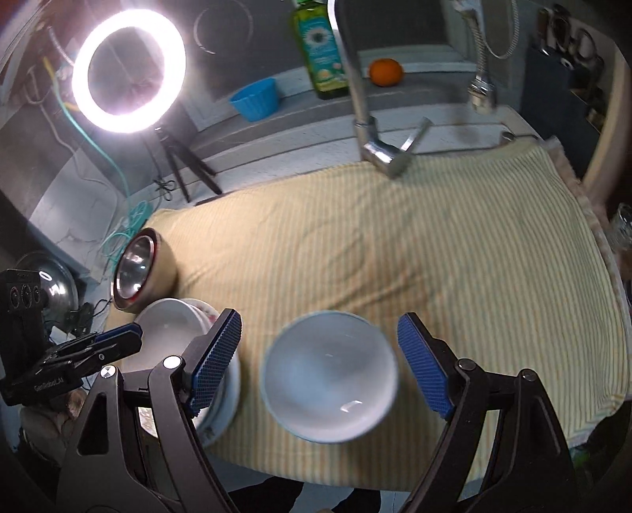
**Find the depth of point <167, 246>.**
It's roughly 32.9 cm from the lens.

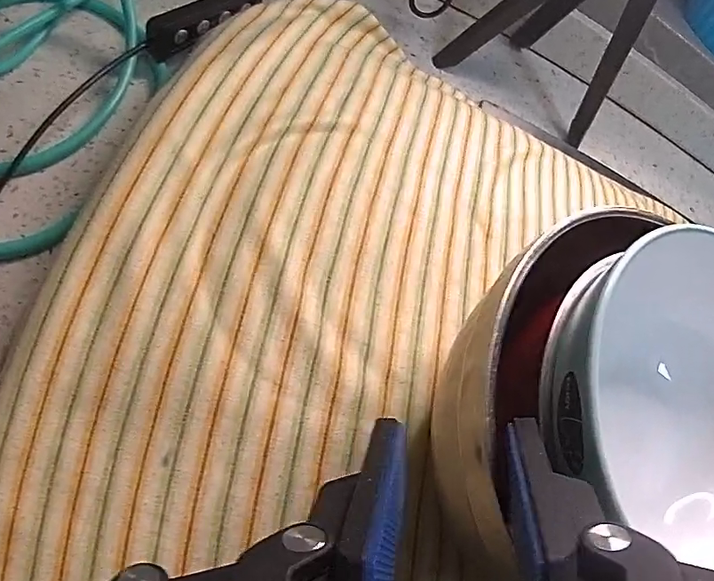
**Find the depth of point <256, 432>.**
It's roughly 16.5 cm from the lens.

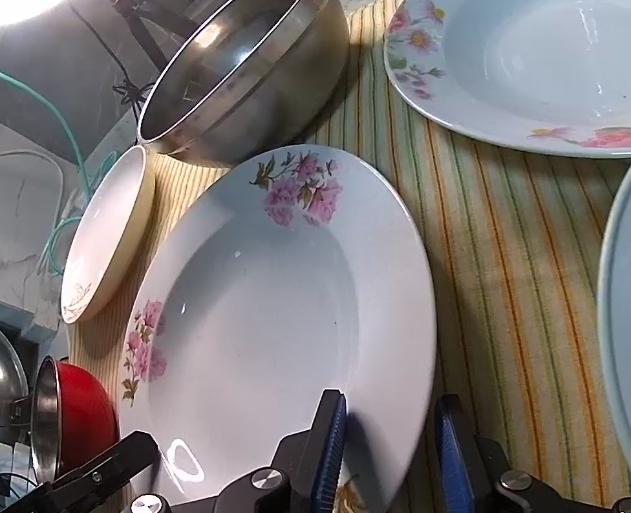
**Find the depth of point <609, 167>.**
It's roughly 11.5 cm from the lens.

